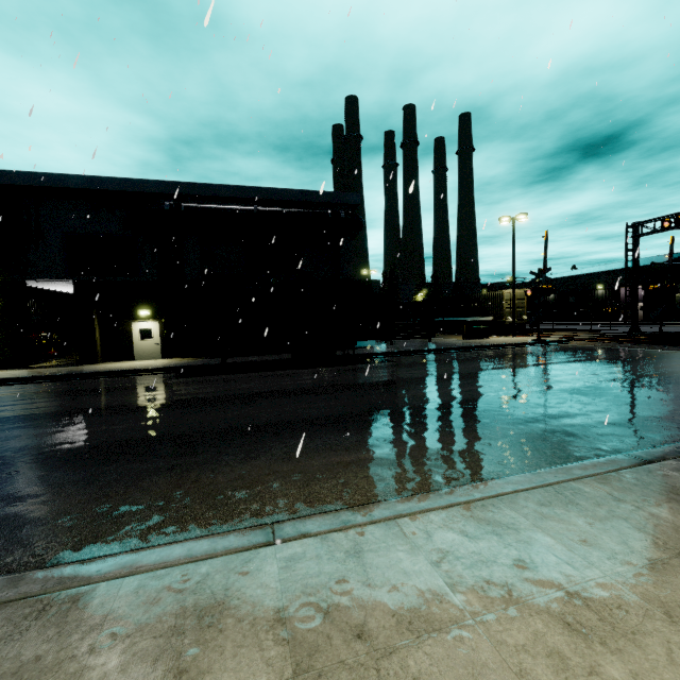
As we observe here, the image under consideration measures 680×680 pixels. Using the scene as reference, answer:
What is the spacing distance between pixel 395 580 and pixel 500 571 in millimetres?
876

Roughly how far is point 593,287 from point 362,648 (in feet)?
221

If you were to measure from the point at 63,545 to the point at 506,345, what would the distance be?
2385 cm

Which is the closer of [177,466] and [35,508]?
[35,508]

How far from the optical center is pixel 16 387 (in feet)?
47.7

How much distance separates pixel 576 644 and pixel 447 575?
0.87m

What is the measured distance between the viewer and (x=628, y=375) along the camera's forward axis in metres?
11.9

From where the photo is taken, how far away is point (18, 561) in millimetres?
3531

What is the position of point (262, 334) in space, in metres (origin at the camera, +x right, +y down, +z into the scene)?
(-3.64, -0.28, 16.08)

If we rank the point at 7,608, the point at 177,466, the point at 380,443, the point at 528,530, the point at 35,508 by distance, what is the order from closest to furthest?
the point at 7,608
the point at 528,530
the point at 35,508
the point at 177,466
the point at 380,443

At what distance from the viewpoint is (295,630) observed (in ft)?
7.64

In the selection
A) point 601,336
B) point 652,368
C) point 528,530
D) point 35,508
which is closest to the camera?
point 528,530

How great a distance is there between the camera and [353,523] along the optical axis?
3480mm

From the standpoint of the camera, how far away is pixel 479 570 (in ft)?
9.23

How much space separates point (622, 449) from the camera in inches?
225

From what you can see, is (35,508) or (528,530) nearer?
(528,530)

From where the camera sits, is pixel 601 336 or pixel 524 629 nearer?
pixel 524 629

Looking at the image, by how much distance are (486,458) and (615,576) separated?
291 cm

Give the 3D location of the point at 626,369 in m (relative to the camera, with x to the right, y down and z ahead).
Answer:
(11.10, 1.13, 13.18)

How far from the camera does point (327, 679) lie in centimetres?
200

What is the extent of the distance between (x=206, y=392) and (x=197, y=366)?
6.37 metres

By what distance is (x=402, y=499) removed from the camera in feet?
12.8

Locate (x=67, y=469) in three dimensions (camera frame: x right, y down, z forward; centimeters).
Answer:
(-466, 221, 582)
